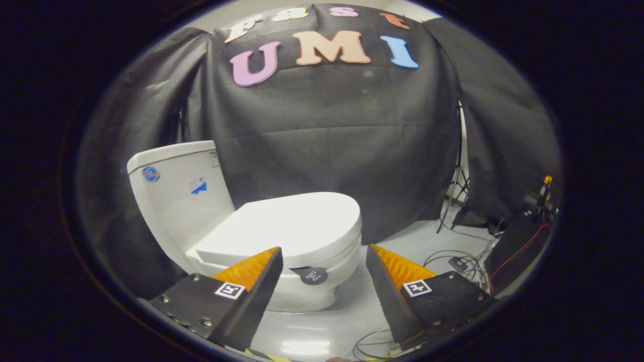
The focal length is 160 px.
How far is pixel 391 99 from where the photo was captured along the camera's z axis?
59.7 centimetres

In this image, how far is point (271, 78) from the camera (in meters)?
0.602

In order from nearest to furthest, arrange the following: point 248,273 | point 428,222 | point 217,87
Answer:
1. point 248,273
2. point 217,87
3. point 428,222

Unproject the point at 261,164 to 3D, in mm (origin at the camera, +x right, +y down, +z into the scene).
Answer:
(-309, -129, 743)

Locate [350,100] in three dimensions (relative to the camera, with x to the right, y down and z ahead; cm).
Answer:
(10.5, -43.7, 62.0)

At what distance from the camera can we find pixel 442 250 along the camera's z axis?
0.621 meters

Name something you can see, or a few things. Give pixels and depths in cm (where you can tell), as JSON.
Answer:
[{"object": "thin stand", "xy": [455, 181], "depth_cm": 76.1}, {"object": "tank", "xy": [176, 191]}, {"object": "white toilet", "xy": [322, 291]}, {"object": "round dark tag", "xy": [310, 275]}]

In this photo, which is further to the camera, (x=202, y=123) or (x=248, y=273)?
(x=202, y=123)

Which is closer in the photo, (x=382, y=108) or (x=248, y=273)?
(x=248, y=273)

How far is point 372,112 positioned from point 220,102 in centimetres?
79.0

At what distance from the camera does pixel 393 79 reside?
0.559 metres

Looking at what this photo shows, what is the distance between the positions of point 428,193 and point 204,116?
132.5 cm

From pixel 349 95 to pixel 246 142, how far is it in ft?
1.774

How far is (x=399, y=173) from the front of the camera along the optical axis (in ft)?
2.332

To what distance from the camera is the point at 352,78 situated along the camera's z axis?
58.0 cm

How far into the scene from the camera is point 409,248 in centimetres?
71.9

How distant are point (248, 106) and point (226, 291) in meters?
0.854

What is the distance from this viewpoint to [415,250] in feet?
2.282
